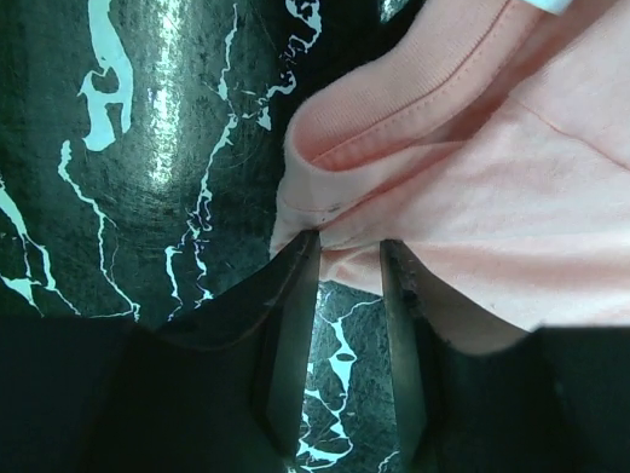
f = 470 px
**Question:** To put the pink shirt at (548, 155) at the image centre by sliding the object itself, should it move left or right?
**Answer:** left

**Question:** Measuring sideways from the pink shirt at (548, 155), which edge of the frame, right or left, could a ruler reach in the shortest distance?
**Answer:** right

